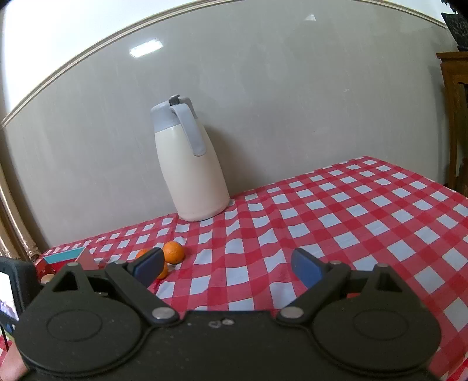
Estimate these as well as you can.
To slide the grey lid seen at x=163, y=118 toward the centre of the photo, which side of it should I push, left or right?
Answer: left
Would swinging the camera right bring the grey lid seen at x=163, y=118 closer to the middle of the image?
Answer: no
